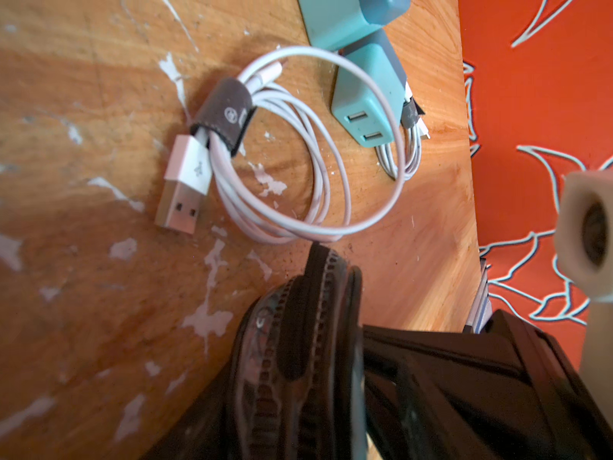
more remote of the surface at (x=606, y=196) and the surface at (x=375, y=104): surface at (x=375, y=104)
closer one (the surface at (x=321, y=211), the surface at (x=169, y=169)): surface at (x=169, y=169)
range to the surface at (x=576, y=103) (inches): 15.1
